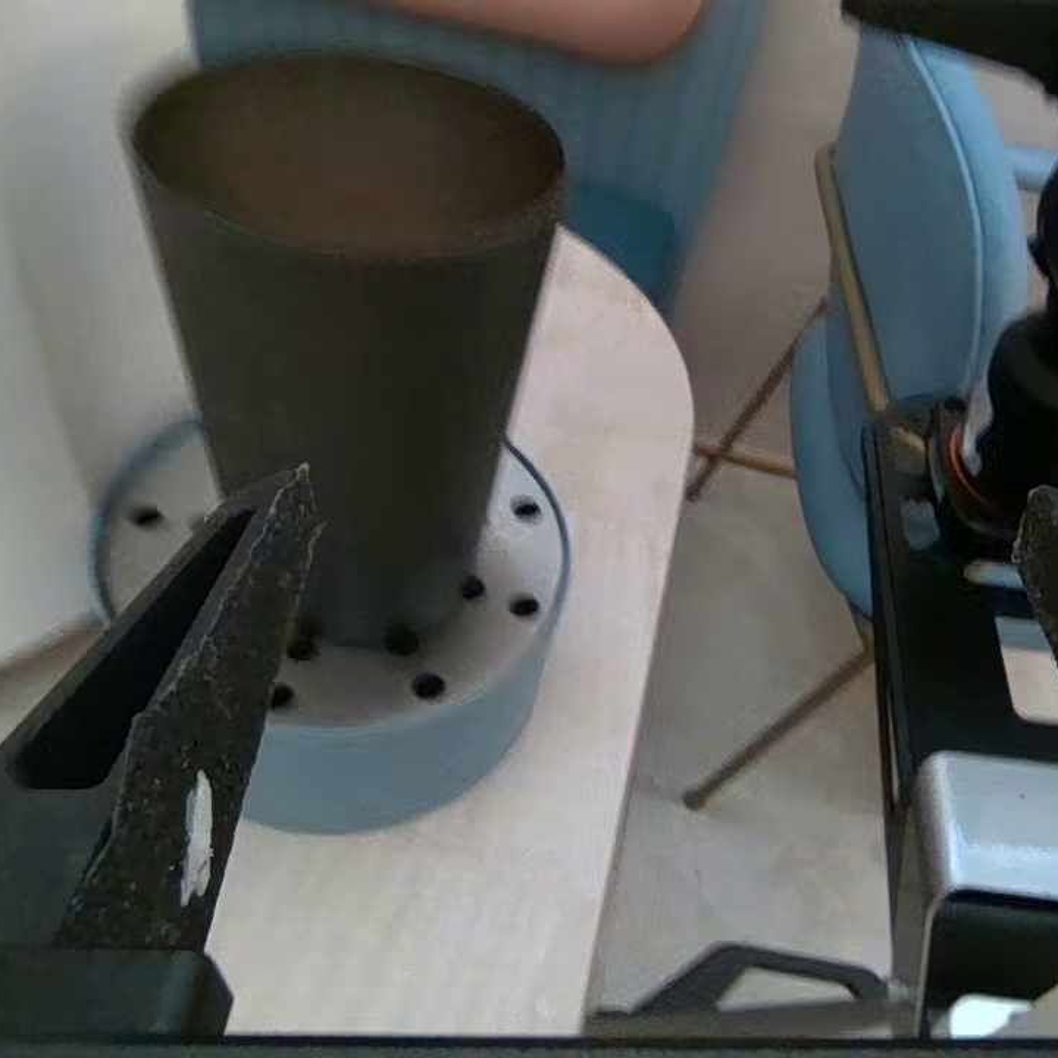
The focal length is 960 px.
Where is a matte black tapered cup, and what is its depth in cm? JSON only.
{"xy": [348, 174], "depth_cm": 20.5}
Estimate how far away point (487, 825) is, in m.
0.257
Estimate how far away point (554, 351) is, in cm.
40.7
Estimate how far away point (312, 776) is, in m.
0.226
